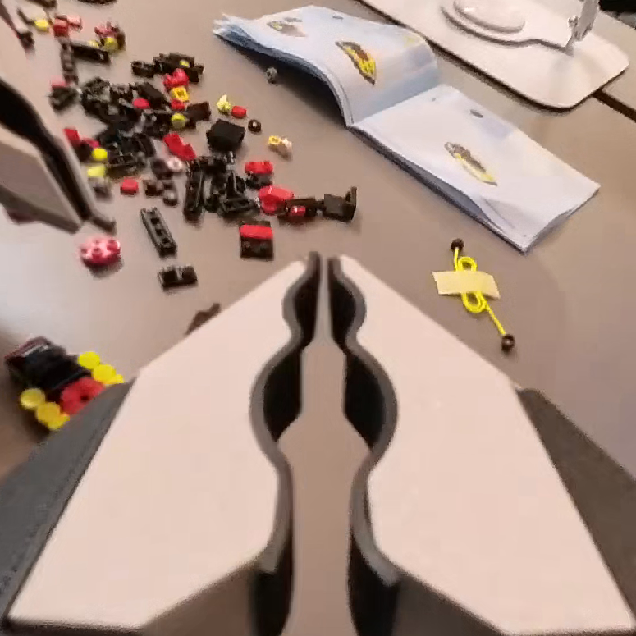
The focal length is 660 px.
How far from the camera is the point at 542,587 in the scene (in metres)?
0.067

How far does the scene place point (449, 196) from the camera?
1.258 feet

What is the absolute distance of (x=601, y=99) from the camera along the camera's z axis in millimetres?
522

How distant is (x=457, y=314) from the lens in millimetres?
325

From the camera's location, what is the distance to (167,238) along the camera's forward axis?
0.309 m

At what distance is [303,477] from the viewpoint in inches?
9.81

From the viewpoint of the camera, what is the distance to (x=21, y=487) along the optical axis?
7.9cm

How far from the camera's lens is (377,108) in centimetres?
42.8
